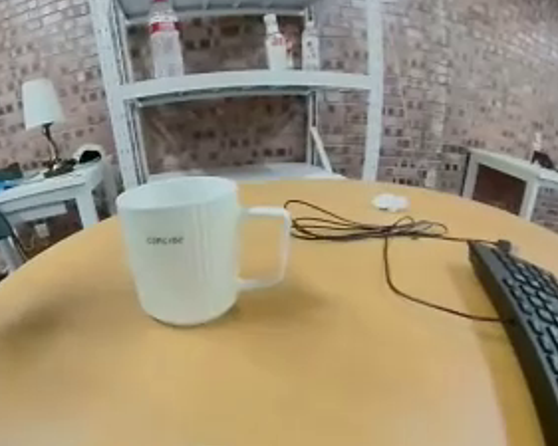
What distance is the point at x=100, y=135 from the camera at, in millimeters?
I'd say 1458 millimeters.

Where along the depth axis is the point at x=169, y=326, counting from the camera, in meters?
Somewhere near 0.208 meters.

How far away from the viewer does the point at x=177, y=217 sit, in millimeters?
Roughly 185 millimeters.

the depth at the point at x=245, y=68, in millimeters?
I'd estimate 1564 millimeters.

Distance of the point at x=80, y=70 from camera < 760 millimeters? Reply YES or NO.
NO.

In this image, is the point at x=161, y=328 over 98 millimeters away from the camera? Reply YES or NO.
YES.

